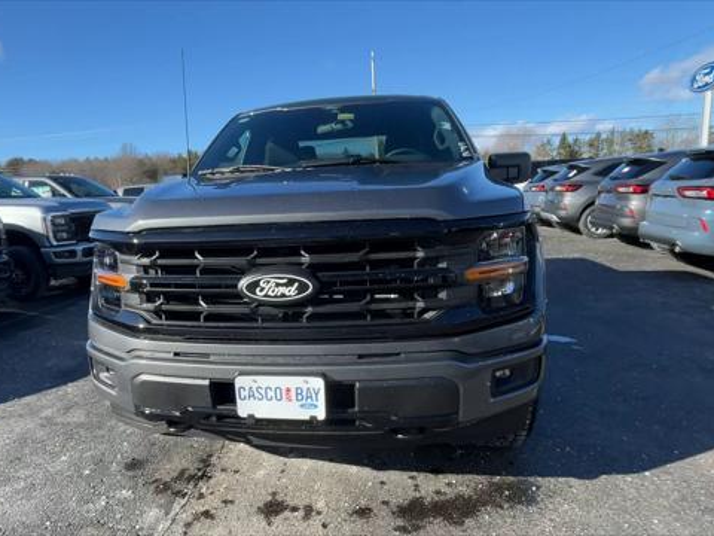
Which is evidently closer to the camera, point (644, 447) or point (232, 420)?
point (232, 420)

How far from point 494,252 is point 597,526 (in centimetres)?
120

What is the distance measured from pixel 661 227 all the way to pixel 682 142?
5852 cm

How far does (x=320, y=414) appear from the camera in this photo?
73.0 inches

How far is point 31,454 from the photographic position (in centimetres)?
266

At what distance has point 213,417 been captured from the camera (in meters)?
1.93

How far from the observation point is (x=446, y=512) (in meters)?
2.19

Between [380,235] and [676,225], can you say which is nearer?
[380,235]

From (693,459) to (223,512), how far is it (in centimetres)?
230

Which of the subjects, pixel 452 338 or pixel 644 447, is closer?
pixel 452 338

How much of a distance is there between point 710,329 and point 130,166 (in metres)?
56.9

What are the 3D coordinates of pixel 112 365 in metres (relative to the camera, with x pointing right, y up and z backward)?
(-1.05, -0.42, -2.05)

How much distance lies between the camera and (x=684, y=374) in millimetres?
3670

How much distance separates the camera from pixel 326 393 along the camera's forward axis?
184cm

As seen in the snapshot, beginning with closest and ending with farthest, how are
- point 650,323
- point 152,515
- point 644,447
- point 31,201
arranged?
point 152,515
point 644,447
point 650,323
point 31,201

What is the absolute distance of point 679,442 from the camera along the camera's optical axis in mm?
2770

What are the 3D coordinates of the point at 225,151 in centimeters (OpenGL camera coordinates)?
(-91, 81, -337)

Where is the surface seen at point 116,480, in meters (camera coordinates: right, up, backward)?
(-1.22, -1.08, -2.43)

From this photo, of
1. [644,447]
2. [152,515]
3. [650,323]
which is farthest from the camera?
[650,323]

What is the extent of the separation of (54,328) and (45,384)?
5.58 feet

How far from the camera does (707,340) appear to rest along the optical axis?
4368mm

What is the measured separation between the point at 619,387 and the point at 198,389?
281 cm

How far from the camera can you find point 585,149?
61.4m
